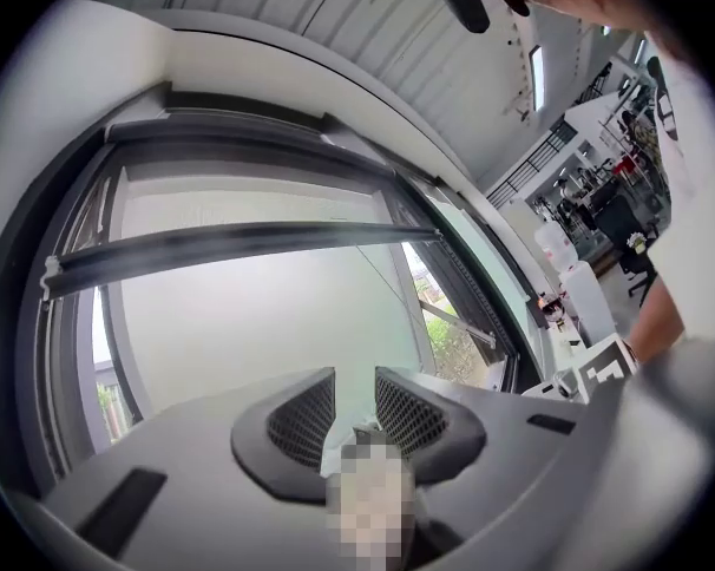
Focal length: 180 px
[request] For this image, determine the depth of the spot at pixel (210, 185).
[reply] 30.5 cm
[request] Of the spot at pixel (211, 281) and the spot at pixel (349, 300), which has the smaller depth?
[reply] the spot at pixel (211, 281)
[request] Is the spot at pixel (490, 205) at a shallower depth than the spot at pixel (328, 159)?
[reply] no
